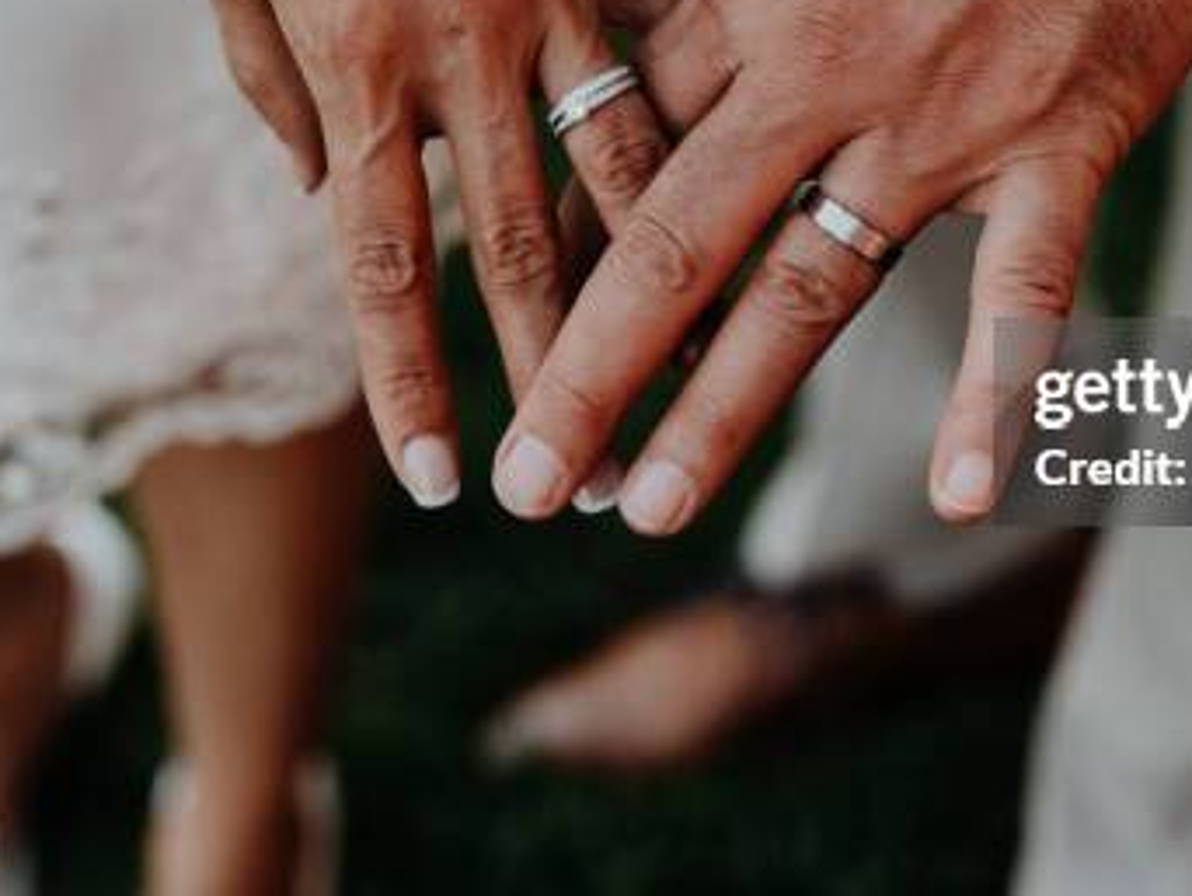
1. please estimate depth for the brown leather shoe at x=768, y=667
1389 mm.
